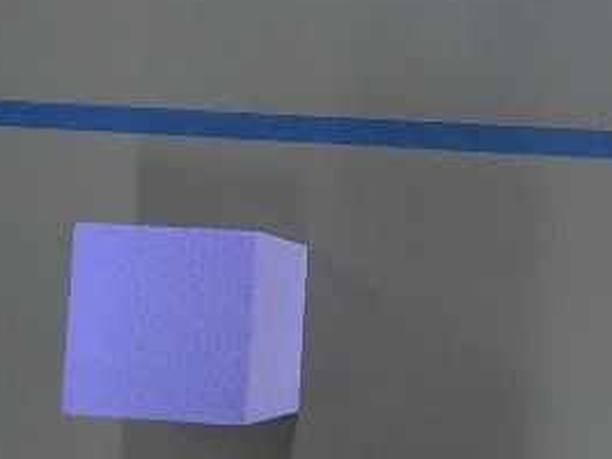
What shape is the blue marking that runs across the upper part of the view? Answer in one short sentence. It is a long, straight, narrow strip.
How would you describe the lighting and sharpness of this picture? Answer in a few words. Dim lighting, slightly soft and grainy.
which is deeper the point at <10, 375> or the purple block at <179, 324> point at <10, 375>
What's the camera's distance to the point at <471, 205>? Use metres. 0.379
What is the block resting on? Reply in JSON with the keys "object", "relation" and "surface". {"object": "block", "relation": "on", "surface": "grey surface"}
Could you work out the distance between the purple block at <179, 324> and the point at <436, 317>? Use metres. 0.095
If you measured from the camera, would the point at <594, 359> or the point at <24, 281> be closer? point at <594, 359>
